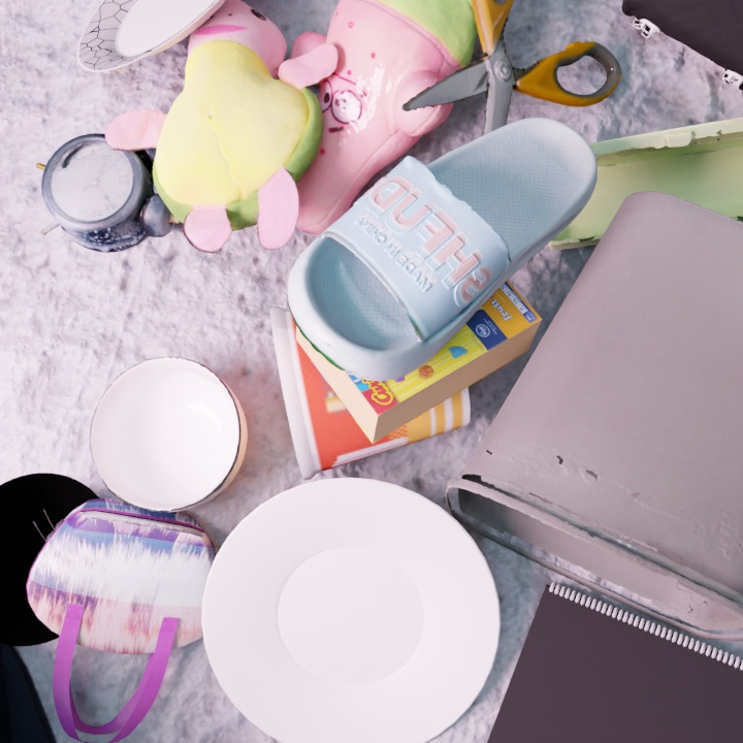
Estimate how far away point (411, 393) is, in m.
0.586
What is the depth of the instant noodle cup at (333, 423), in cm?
67.4
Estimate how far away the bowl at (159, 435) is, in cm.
70.7
